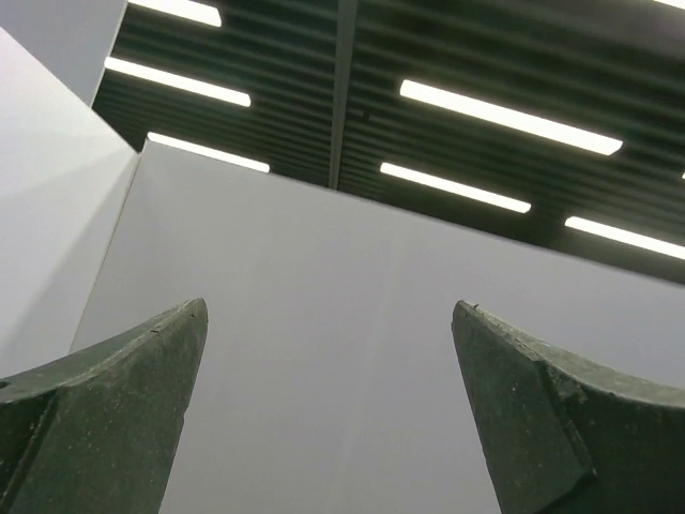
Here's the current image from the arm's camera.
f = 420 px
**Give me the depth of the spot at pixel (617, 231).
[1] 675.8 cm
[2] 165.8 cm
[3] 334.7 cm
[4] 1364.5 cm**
3

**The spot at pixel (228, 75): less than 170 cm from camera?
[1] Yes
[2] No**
2

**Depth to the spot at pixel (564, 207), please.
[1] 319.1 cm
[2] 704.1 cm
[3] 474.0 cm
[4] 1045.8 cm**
1

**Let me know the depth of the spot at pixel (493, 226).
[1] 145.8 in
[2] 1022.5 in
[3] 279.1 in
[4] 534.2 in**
1

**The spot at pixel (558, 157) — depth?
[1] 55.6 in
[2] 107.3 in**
2

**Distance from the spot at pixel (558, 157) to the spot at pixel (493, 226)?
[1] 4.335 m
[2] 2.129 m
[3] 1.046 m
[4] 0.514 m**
3

